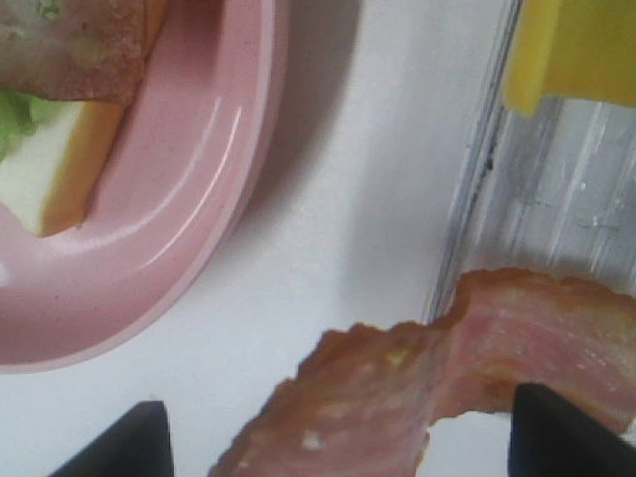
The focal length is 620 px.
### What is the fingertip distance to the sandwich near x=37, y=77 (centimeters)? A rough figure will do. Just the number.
11

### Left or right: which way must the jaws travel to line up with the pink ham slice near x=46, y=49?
left

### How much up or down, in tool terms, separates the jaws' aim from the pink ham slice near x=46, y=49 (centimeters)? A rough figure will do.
7 up

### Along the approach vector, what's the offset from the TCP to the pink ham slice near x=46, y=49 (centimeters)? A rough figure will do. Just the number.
6

